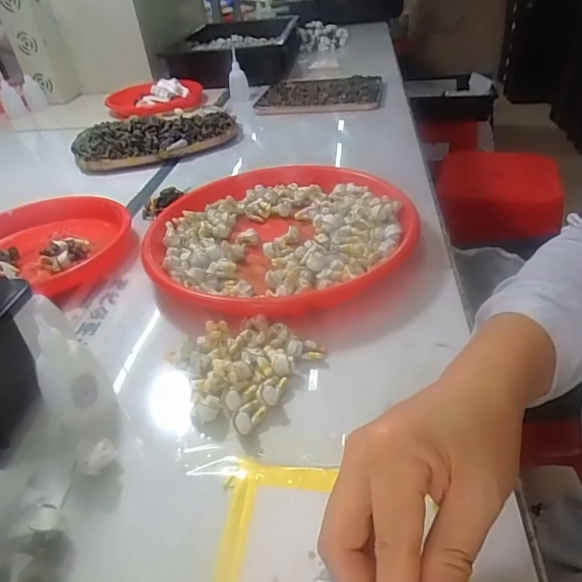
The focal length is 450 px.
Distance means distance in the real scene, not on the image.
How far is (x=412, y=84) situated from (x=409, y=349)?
1.889 meters

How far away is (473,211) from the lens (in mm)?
1172

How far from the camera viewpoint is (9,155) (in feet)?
3.742

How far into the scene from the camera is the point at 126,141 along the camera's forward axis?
773mm

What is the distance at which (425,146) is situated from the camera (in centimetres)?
170.0

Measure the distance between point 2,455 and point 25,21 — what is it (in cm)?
115.7

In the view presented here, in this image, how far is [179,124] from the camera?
80.6 cm

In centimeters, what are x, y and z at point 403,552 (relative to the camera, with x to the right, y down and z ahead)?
(4.2, 9.7, 16.7)

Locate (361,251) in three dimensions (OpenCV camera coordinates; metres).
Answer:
(0.070, -0.039, 0.446)

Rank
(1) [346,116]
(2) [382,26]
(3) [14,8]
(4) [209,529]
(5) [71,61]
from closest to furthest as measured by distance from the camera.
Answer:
(4) [209,529] → (1) [346,116] → (3) [14,8] → (5) [71,61] → (2) [382,26]

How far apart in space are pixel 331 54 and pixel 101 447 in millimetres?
1382

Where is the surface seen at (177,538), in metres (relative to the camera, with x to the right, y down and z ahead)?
(-0.068, 0.148, 0.271)

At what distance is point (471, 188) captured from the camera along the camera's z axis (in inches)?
47.10

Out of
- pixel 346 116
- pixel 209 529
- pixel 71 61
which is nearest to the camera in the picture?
pixel 209 529

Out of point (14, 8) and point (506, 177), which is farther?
point (506, 177)

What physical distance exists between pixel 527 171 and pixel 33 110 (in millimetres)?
1313

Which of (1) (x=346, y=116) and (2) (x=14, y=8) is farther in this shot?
(2) (x=14, y=8)

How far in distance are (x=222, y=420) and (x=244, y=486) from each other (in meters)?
0.058

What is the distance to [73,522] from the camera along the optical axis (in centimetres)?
27.8

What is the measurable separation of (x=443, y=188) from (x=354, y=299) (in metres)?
0.906

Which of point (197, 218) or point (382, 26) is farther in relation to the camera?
point (382, 26)

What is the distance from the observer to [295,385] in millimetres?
354

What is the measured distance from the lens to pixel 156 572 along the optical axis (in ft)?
0.841
